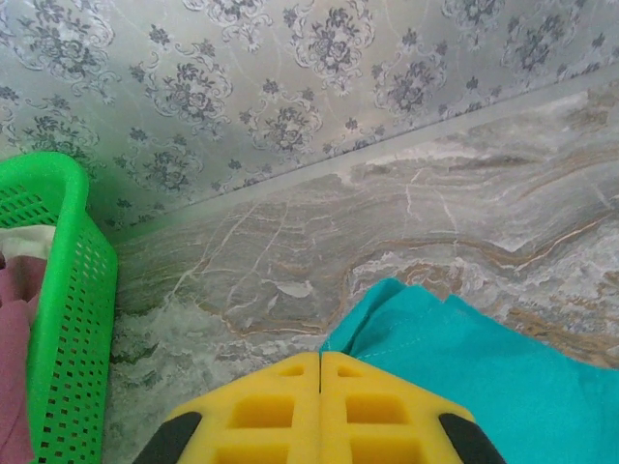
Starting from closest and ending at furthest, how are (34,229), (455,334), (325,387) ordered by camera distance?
1. (325,387)
2. (455,334)
3. (34,229)

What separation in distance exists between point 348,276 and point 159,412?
0.165 m

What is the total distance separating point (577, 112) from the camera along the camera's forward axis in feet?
1.041

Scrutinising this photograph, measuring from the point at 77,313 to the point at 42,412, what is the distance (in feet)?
0.260

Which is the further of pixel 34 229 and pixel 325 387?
pixel 34 229

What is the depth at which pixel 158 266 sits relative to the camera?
33.5 centimetres

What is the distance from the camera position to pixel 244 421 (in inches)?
2.68

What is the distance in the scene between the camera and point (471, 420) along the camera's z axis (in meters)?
0.062

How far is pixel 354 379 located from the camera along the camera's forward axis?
0.075m

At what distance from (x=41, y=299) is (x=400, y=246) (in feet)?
0.770

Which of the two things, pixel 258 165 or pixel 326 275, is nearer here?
pixel 326 275

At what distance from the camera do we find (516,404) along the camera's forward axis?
21.1 cm

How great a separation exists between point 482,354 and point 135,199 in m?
0.323

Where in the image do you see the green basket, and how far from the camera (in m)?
[73, 319], 0.243 m

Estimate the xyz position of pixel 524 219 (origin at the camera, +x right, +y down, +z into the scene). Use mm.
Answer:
(155, -9, 278)

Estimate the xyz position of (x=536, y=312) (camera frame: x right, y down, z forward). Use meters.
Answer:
(0.143, 0.052, 0.242)

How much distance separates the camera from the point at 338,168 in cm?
34.7

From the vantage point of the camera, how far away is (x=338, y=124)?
0.345 meters
